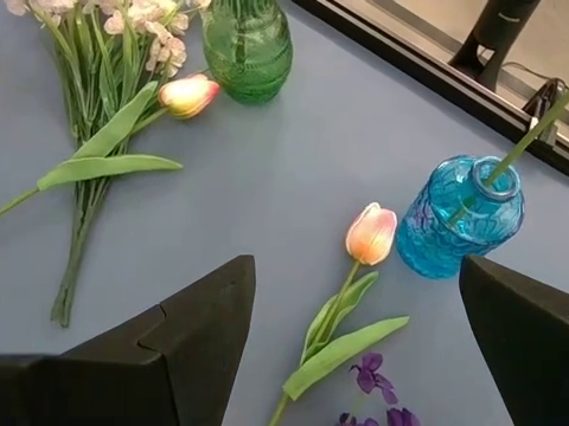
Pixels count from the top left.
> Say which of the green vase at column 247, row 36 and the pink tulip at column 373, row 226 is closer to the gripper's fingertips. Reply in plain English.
the pink tulip
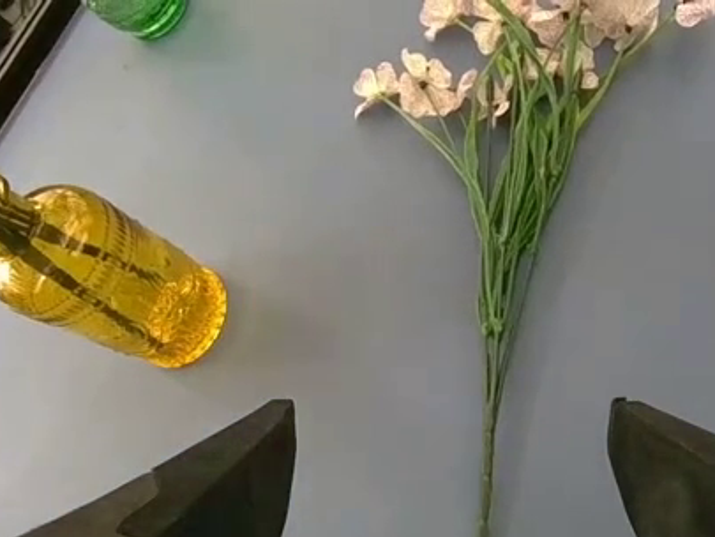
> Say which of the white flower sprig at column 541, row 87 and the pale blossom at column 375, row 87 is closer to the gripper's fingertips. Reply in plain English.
the white flower sprig
